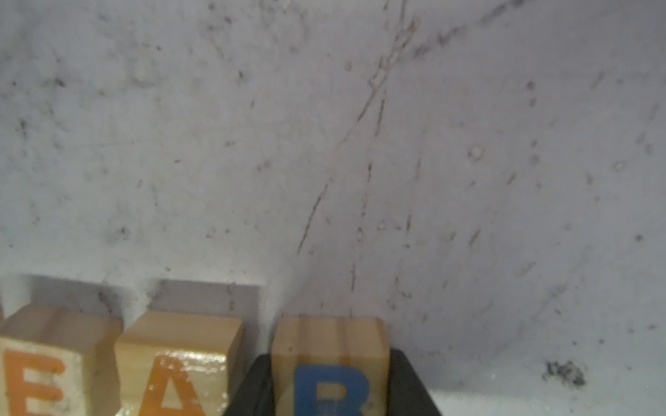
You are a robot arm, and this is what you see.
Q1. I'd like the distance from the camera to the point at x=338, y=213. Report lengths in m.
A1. Roughly 0.088 metres.

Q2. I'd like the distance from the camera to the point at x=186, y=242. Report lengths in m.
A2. Roughly 0.093 metres.

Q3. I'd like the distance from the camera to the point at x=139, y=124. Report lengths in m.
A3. Roughly 0.084 metres.

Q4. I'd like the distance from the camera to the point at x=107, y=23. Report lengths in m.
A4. Roughly 0.078 metres.

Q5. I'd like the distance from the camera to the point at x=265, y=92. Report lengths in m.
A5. Roughly 0.081 metres.

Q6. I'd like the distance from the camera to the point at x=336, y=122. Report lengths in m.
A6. Roughly 0.082 metres.

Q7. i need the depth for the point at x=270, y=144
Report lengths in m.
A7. The point at x=270, y=144 sits about 0.084 metres away.

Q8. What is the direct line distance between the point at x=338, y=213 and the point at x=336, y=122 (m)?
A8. I get 0.022 metres.

